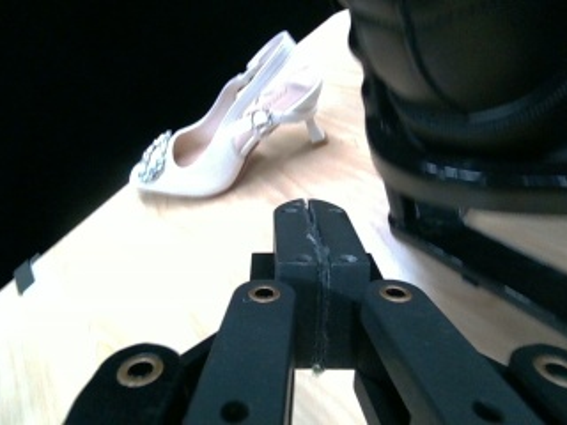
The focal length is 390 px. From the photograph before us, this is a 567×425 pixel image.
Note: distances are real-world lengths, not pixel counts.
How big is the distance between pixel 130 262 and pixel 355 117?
260mm

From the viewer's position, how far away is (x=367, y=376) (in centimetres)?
7.7

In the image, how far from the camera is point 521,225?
0.810 feet

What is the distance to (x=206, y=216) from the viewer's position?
370mm

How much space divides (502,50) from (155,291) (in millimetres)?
306

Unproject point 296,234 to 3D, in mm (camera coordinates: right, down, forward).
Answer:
(3, 6, 97)

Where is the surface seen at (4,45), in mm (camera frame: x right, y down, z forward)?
(-408, -245, 548)

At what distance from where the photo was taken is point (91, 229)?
0.433 meters

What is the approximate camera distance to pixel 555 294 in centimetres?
20.7

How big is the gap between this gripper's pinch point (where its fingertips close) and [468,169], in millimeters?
86

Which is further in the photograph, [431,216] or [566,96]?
[431,216]

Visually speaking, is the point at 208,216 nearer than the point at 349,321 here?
No

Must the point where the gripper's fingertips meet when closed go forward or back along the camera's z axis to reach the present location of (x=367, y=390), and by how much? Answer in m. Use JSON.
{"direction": "back", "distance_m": 0.038}

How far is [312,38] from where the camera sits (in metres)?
0.502

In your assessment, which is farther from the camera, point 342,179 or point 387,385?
point 342,179

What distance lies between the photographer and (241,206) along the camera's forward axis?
36.0 centimetres

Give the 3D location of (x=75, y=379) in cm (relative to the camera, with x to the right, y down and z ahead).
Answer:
(-17.1, 13.7, 30.9)

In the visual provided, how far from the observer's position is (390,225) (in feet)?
0.908

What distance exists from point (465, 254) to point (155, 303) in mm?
245

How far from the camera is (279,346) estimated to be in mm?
60

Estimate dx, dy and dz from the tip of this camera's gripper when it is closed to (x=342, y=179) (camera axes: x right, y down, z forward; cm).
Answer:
(4.4, -3.7, 21.8)

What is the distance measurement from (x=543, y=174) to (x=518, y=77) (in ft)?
0.127

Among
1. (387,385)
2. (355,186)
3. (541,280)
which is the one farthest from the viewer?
(355,186)

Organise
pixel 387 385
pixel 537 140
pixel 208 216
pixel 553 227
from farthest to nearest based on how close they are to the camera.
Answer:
1. pixel 208 216
2. pixel 553 227
3. pixel 537 140
4. pixel 387 385

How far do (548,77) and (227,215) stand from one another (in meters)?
0.274

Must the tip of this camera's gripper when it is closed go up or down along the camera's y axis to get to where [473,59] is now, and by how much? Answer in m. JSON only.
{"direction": "up", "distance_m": 0.059}

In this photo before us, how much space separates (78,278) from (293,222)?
35.8 centimetres
